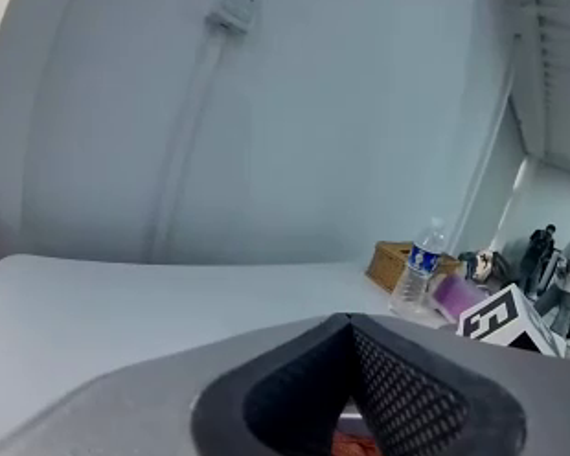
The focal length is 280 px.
<question>Is point 280,276 farther from the camera than point 289,227, or is it the other way around? Tell me briefly.</question>
<answer>Point 289,227.</answer>
<question>Can you measure point 289,227 to point 541,148? Answer in a sentence.</question>
<answer>My estimate is 458.0 cm.</answer>
<question>Checking: how far is point 433,63 from my camera right now? Tell me briefly.</question>
<answer>Roughly 85.1 cm from the viewpoint.</answer>
<question>Given point 541,148 and point 131,344, return the one farther from the camera. Answer in a sentence.</question>
<answer>Point 541,148 is more distant.</answer>
<question>How far away from the viewer does point 396,265 sit? Answer in a sentence.</question>
<answer>The depth is 64.0 cm.</answer>
<question>What is the distance between the camera and point 414,307? Tell me briefly.</question>
<answer>Looks like 55.2 cm.</answer>
